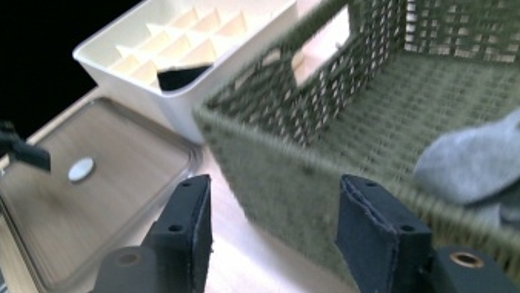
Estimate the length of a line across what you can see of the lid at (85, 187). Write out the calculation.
Physical size ≈ 20.2 cm
Opposite edges: (17, 243), (159, 128)
Size in pixels = √((159 - 17)² + (243 - 128)²) = 183 px
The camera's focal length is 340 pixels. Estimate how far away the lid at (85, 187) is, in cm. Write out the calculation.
Distance from the camera = focal length · physical size / size in pixels = 340 · 20.2 / 183 = 37.5 cm
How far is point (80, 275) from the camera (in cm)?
30.4
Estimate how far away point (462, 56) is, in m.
0.323
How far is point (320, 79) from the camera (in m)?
0.280
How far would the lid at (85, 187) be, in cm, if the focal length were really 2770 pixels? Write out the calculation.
Distance from the camera = focal length · physical size / size in pixels = 2770 · 20.2 / 183 = 305.8 cm
